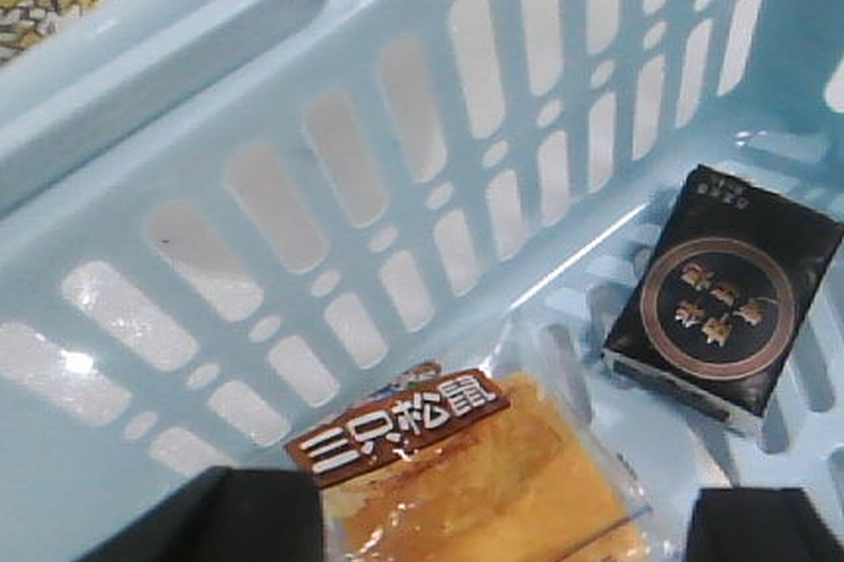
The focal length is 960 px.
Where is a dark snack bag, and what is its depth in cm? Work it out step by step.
Position in the image: (710, 318)
Endpoints: (676, 395), (769, 192)
Apparent span = √((769 - 676)² + (395 - 192)²) = 223 px
Real span ≈ 7.5 cm
Distance = focal length · real span / apparent span = 960 · 7.5 / 223 = 32.3 cm
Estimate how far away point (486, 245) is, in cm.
30.1
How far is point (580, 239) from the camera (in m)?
0.337
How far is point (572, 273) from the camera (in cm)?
33.8
